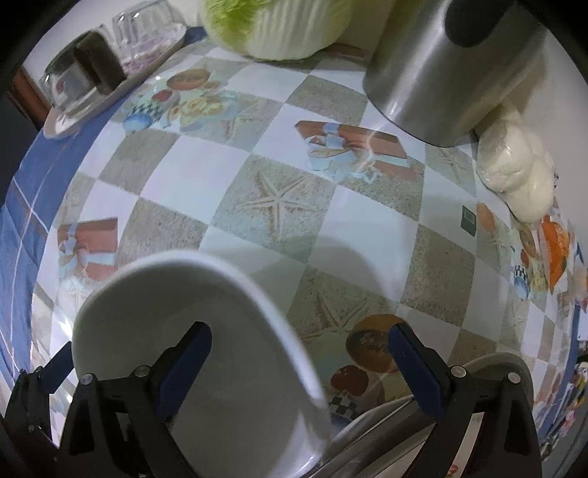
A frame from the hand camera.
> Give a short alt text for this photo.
Gripper over a table with a beach-themed checked cloth
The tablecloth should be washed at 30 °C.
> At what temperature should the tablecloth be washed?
30 °C
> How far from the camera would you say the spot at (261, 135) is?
Around 15.1 cm.
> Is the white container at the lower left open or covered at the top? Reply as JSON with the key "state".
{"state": "open"}
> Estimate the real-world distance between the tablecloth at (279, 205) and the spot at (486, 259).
Around 18.4 cm.
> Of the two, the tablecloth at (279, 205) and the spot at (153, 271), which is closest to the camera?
the spot at (153, 271)
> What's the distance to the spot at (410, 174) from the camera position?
15.8 cm or so.
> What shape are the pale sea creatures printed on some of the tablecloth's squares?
Five-pointed stars
